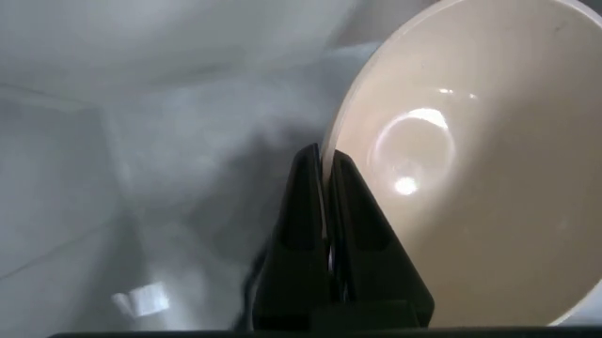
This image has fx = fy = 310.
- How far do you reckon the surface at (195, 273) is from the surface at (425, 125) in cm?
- 66.7 cm
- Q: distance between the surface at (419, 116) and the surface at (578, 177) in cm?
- 7.7 cm
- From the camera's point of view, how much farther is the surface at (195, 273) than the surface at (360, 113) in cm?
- 55.8 cm
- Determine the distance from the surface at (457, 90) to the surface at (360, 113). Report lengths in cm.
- 5.3 cm
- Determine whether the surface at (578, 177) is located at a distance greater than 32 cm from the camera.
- nope
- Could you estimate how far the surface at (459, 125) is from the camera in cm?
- 15.7 cm
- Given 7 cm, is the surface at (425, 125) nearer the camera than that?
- nope
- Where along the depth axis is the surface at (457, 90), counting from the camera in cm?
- 14.8 cm
